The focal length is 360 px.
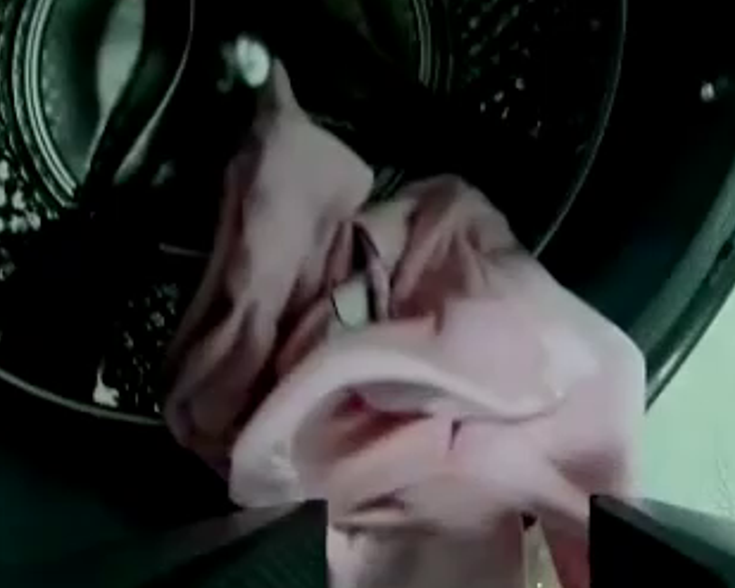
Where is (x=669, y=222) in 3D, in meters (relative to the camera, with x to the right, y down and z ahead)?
(0.142, -0.039, 0.133)

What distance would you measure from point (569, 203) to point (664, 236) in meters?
0.066

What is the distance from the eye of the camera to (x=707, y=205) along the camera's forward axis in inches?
4.55

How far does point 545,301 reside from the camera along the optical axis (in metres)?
0.119

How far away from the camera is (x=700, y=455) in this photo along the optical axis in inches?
36.66

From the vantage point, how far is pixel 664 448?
0.967 meters

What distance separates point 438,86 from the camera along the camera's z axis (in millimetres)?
468

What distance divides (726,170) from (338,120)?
46.0cm

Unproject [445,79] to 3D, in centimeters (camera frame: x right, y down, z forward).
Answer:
(9.3, -29.7, 45.5)

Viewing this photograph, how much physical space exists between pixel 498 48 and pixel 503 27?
2.4 centimetres

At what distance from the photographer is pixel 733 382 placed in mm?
1501

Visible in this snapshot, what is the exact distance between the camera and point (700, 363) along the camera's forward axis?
165.1 cm

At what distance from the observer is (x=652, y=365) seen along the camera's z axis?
0.578 feet
